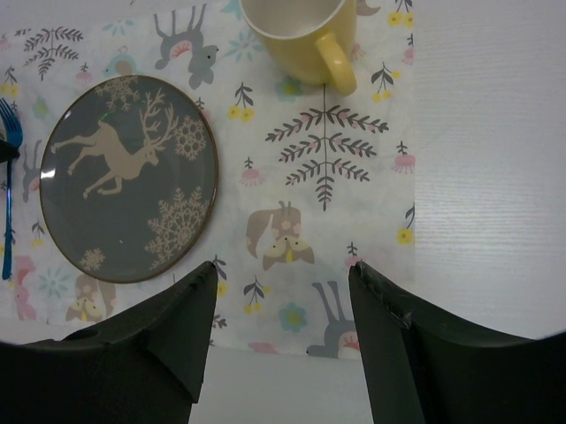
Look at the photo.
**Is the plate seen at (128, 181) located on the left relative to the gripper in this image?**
yes

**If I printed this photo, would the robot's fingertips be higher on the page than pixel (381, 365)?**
Yes.

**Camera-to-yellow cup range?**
I'd say 0.227 m.

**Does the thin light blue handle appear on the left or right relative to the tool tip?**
left

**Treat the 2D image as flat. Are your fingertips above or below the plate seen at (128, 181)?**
In the 2D image, the fingertips are below the plate seen at (128, 181).

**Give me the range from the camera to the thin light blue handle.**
About 0.406 m from the camera.

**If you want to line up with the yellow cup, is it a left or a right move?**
Looks like right.

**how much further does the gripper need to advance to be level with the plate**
0.189 m more.

